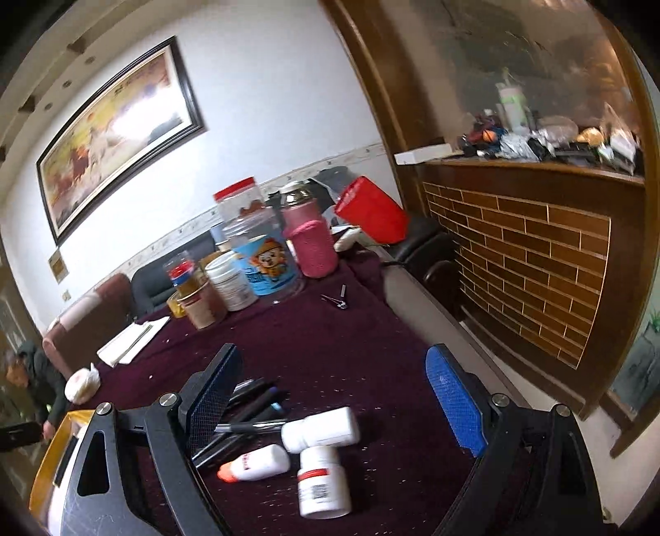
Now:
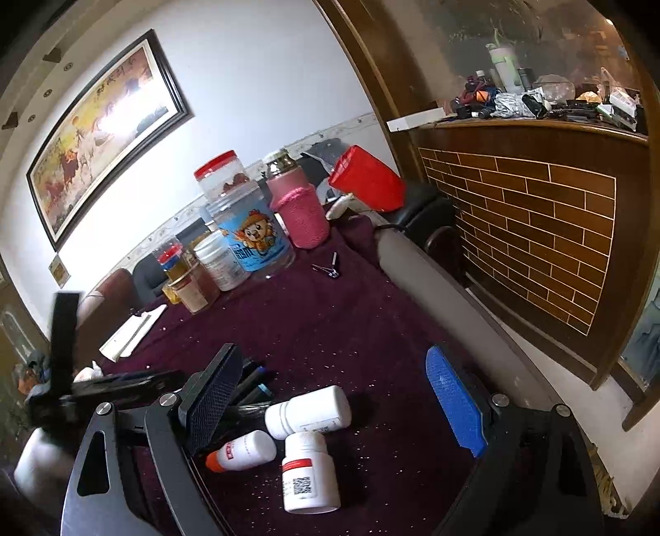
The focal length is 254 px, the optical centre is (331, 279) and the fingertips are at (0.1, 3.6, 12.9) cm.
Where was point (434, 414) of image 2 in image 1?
[436, 427]
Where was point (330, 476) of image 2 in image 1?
[343, 484]
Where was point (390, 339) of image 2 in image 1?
[395, 367]
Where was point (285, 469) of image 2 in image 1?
[302, 478]
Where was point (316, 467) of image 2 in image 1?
[331, 476]
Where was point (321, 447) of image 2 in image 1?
[335, 459]
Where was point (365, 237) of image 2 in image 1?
[372, 273]
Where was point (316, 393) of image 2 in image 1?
[330, 413]
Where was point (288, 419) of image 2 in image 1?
[303, 435]
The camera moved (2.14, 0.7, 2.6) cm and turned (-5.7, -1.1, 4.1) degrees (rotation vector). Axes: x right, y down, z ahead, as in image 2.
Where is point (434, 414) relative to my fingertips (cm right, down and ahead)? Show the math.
Match in image 1: (436, 427)
Lens distortion: too large to triangulate
Depth ≈ 14.0 cm
Right of the camera ≈ 6.8 cm
Down from the camera ≈ 8.9 cm
From the fingertips = (right, down, depth) − fingertips = (6.8, 8.9, 14.0) − (0.1, 3.6, 12.9) = (6.7, 5.3, 1.1) cm
Between the fingers? no
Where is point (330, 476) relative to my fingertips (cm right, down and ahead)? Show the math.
Match in image 1: (343, 484)
Lens distortion: too large to triangulate
Depth ≈ 12.0 cm
Right of the camera ≈ -0.1 cm
Down from the camera ≈ 12.0 cm
From the fingertips = (right, down, depth) − fingertips = (-0.1, 12.0, 12.0) − (0.1, 3.6, 12.9) = (-0.2, 8.4, -0.9) cm
Between the fingers? no
